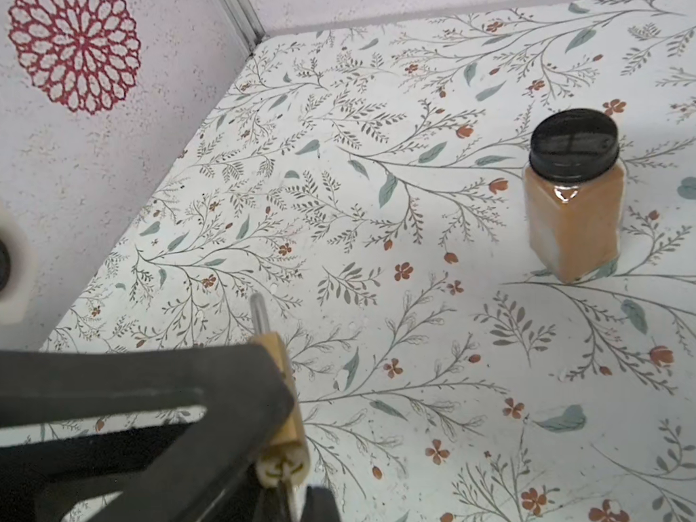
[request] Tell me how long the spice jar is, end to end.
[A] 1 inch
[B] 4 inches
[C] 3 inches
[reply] B
